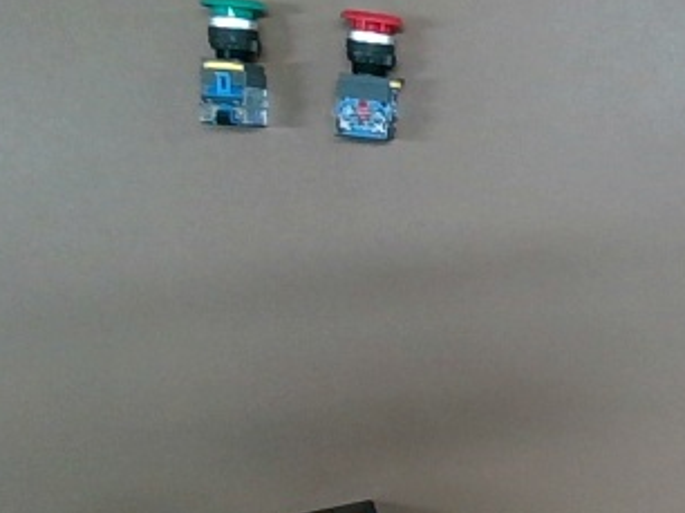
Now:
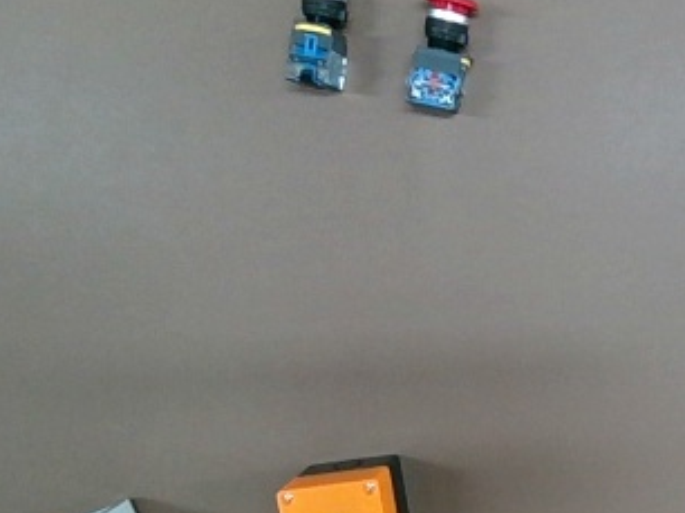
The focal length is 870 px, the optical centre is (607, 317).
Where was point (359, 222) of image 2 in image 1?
[302, 264]
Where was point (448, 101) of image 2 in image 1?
[381, 130]
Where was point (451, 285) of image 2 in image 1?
[407, 322]
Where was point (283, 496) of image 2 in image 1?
out of view
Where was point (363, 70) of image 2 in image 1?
[286, 101]
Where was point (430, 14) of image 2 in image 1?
[351, 36]
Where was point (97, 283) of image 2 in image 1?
[32, 352]
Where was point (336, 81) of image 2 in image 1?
[258, 117]
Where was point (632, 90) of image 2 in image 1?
[579, 97]
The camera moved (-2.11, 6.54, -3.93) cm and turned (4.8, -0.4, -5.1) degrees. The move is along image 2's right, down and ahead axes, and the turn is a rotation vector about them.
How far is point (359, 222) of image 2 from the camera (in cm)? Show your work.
In image 1: (302, 264)
Lens distortion: small
Without the rotation = (302, 264) rotated by (-4.8, 0.4, 5.1) degrees = (312, 310)
Shift in y = 310 - 222 = 88 px
Pixels from centre = 310 - 317 = -7 px
Depth = (focal length * move down - pixels from centre * move ahead) / shift = (870 * 6.54 - (-7) * (-3.93)) / 88 = (5689.8 - 27.51) / 88 = 5662.29 / 88 = 64.3 cm
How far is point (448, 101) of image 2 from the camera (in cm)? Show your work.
In image 1: (381, 130)
Lens distortion: small
Without the rotation = (381, 130) rotated by (-4.8, 0.4, 5.1) degrees = (405, 187)
Shift in y = 187 - 101 = 86 px
Pixels from centre = 187 - 317 = -130 px
Depth = (focal length * move down - pixels from centre * move ahead) / shift = (870 * 6.54 - (-130) * (-3.93)) / 86 = (5689.8 - 510.9) / 86 = 5178.9 / 86 = 60.2 cm
